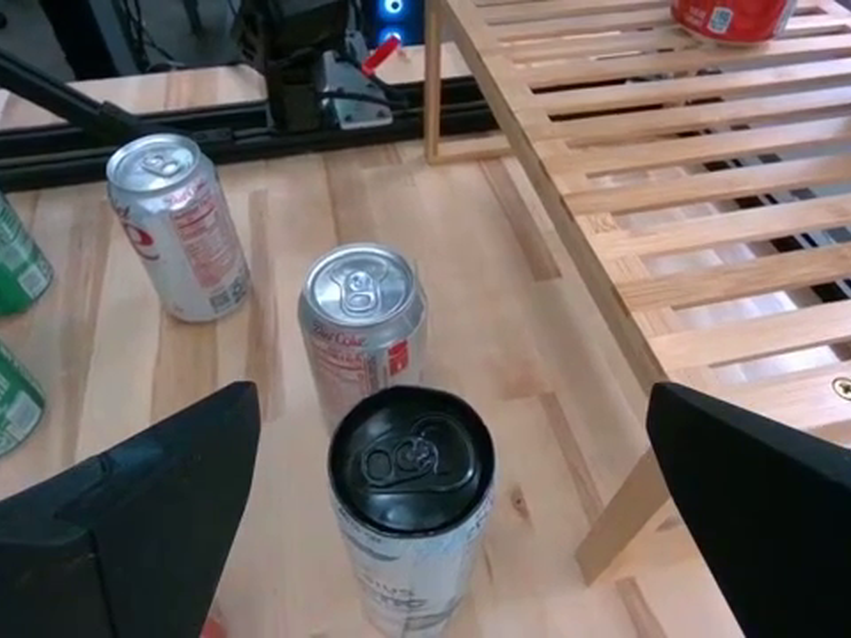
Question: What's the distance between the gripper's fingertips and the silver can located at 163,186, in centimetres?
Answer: approximately 29 cm

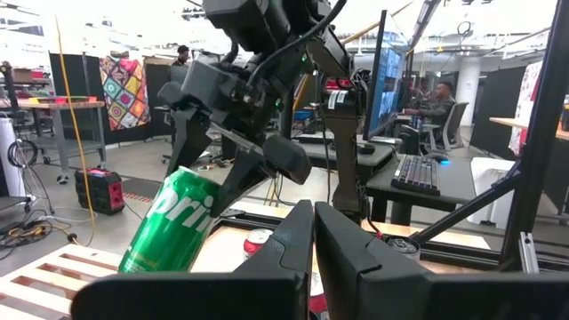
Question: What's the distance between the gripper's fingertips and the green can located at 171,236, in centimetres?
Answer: approximately 20 cm

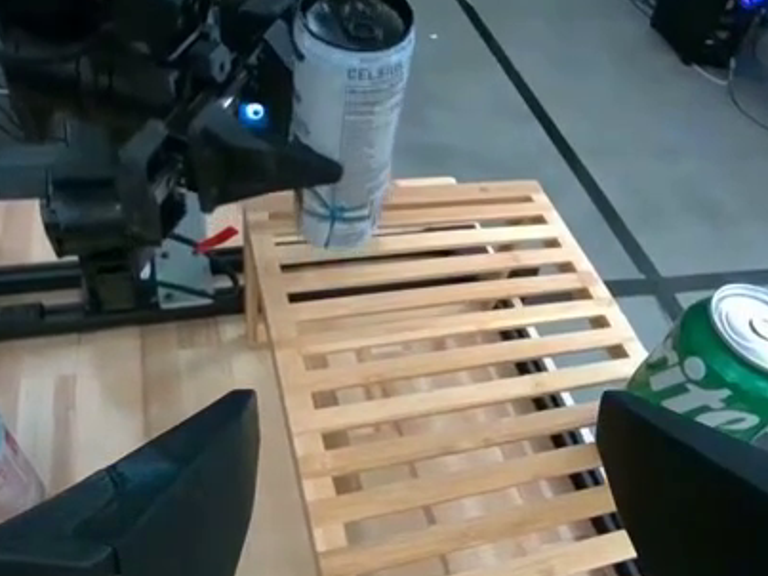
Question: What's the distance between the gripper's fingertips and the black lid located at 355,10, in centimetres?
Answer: approximately 25 cm

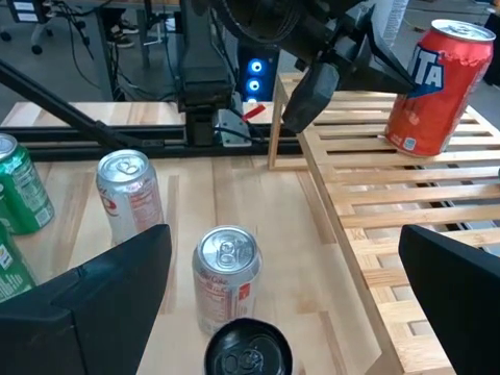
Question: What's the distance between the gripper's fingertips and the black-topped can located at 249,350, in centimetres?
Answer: approximately 13 cm

